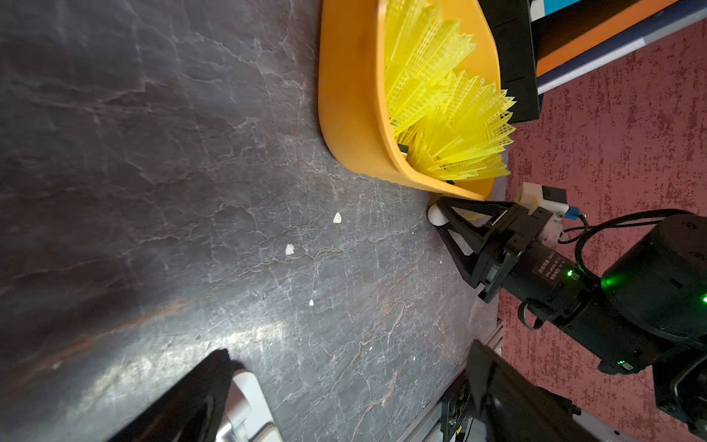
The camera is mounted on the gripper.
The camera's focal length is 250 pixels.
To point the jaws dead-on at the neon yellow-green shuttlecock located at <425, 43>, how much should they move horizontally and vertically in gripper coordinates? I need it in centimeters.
Right 3.9cm; up 10.6cm
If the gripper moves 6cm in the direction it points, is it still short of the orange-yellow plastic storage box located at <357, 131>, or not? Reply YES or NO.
YES
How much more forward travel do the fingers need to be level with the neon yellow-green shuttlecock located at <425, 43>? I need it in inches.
About 3.5in
